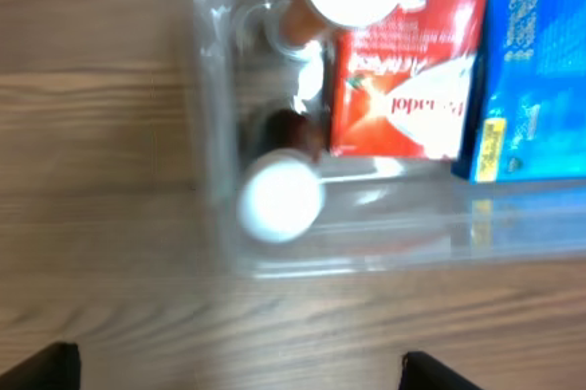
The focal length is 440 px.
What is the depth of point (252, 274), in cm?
30.3
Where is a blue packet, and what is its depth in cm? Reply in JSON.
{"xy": [571, 18], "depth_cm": 21.1}
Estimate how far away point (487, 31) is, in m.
0.218
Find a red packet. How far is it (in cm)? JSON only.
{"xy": [406, 56], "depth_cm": 22.2}
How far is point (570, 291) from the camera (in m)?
0.301
